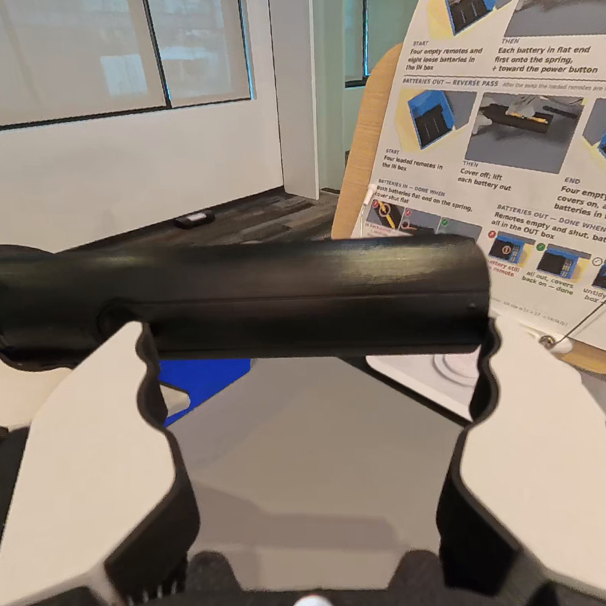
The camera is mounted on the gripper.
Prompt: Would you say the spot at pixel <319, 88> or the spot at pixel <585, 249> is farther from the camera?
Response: spot at pixel <319, 88>

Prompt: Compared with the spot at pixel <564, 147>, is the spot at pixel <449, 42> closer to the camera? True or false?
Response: false

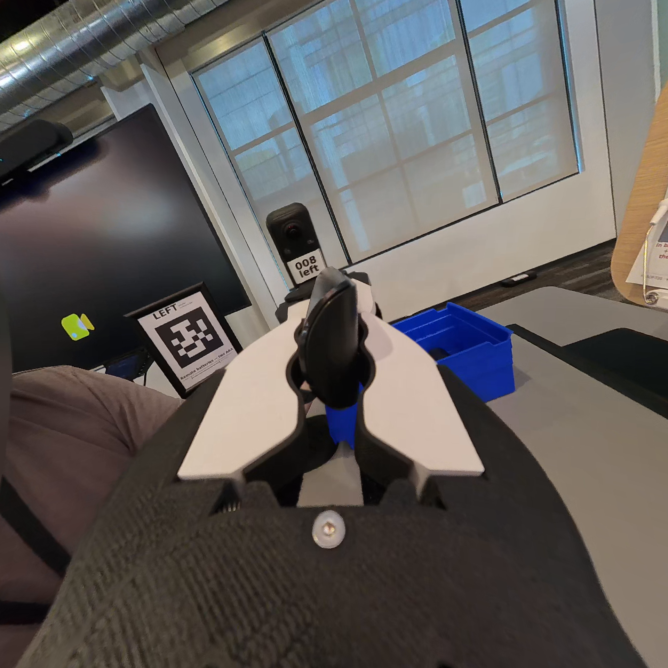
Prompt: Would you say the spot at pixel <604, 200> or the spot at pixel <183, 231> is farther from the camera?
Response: spot at pixel <604, 200>

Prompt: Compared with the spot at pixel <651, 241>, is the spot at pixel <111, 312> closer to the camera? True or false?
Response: false

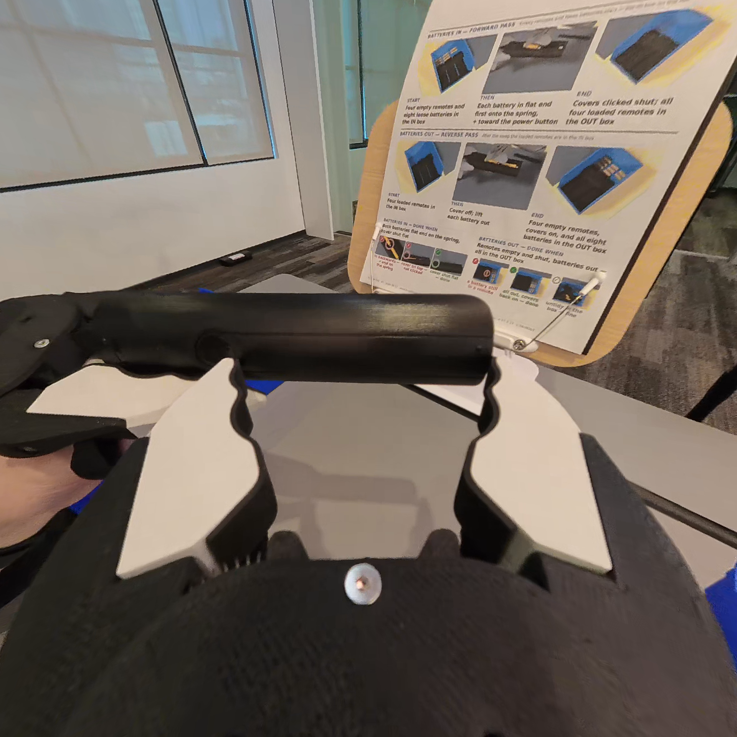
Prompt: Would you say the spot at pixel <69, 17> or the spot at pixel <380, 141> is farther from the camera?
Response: spot at pixel <69, 17>

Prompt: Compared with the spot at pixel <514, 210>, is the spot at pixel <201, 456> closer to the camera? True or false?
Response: true

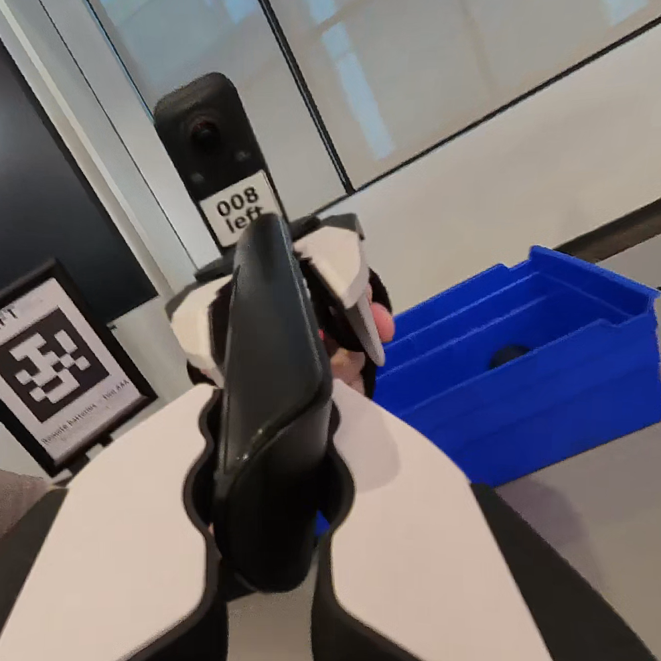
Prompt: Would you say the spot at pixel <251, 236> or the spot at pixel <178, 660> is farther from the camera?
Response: spot at pixel <251, 236>

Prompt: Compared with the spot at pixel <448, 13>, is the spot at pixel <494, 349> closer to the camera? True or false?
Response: true

